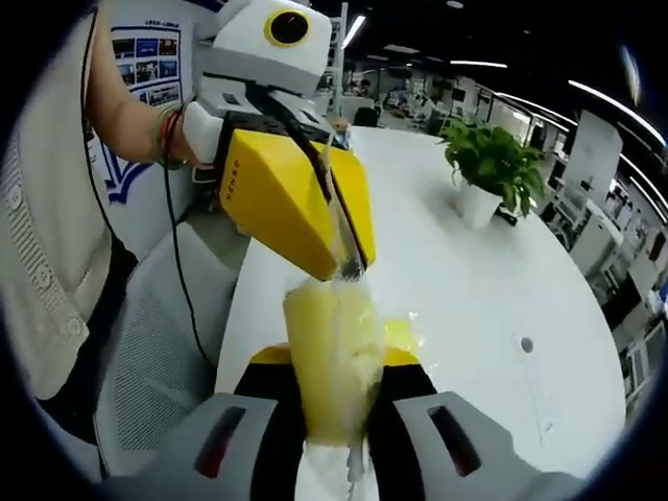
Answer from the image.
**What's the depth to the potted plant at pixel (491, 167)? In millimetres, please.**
roughly 439 millimetres

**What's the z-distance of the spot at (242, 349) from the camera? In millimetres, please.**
roughly 318 millimetres

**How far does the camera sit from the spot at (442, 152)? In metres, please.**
roughly 1.209 metres

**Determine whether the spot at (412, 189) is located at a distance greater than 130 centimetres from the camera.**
no

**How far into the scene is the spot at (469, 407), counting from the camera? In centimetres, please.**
roughly 4.5 centimetres

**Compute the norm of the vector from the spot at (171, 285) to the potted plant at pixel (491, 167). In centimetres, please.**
roughly 73.2 centimetres

